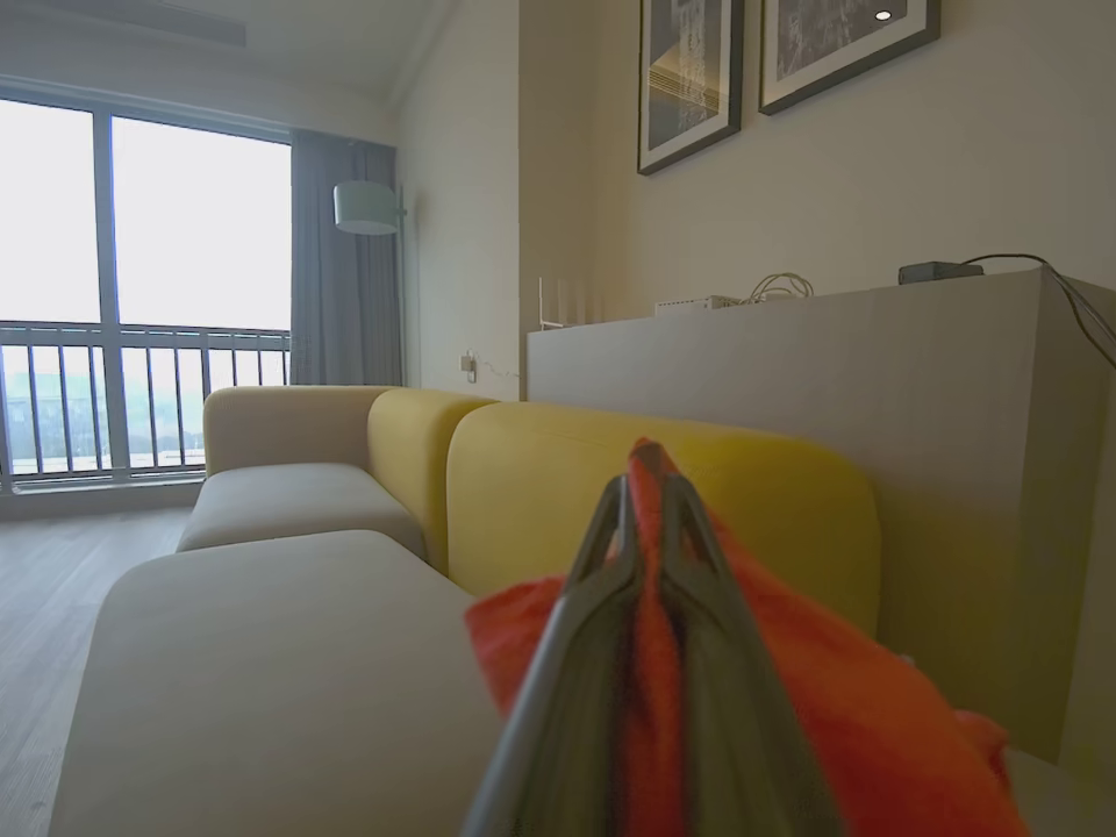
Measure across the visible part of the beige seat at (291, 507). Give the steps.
Real size ≈ 62.0 cm
Edge pixels: (195, 506), (407, 510)
Size in pixels = √((407 − 195)² + (510 − 506)²) = 212 px
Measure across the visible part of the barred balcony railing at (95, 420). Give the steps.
Real size ≈ 68.8 cm
Edge pixels: (95, 324), (95, 479)
Size in pixels = 479 − 324 = 155 px
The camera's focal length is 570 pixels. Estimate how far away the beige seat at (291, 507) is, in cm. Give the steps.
Distance from the camera = focal length × real size / size in pixels = 570 × 62.0 / 212 = 166.7 cm
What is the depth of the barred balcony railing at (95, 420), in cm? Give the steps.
Distance from the camera = focal length × real size / size in pixels = 570 × 68.8 / 155 = 253.0 cm
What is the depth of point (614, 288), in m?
1.77
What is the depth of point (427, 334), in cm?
252.5
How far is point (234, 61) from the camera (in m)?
2.48
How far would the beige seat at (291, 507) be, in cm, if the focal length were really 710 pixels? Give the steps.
Distance from the camera = focal length × real size / size in pixels = 710 × 62.0 / 212 = 207.6 cm
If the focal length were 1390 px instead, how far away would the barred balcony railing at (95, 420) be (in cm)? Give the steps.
Distance from the camera = focal length × real size / size in pixels = 1390 × 68.8 / 155 = 617.0 cm
